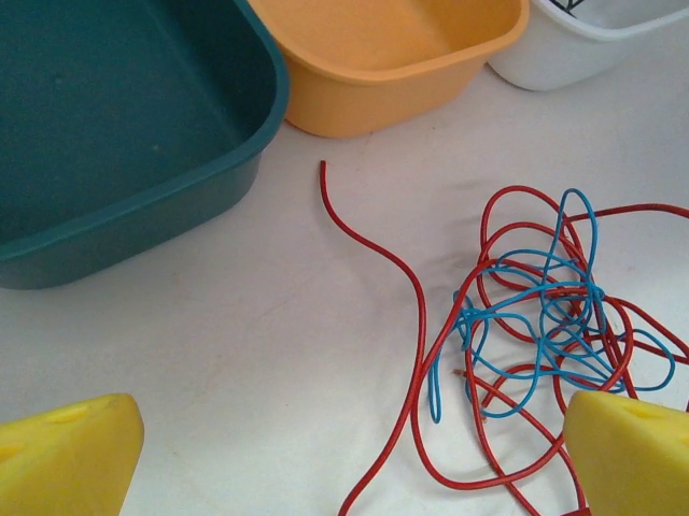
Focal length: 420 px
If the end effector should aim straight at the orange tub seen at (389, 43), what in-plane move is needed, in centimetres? Right by 2.7 cm / up by 7.9 cm
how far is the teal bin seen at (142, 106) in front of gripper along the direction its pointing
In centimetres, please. Roughly 16.9 cm
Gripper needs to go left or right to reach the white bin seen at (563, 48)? Right
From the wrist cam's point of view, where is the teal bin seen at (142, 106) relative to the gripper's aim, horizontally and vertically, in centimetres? Left by 11.2 cm / up by 4.7 cm
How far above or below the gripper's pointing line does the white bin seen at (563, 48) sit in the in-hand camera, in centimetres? Up by 7.6 cm
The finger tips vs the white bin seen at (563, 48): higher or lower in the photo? Lower
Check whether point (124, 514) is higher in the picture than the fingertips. No
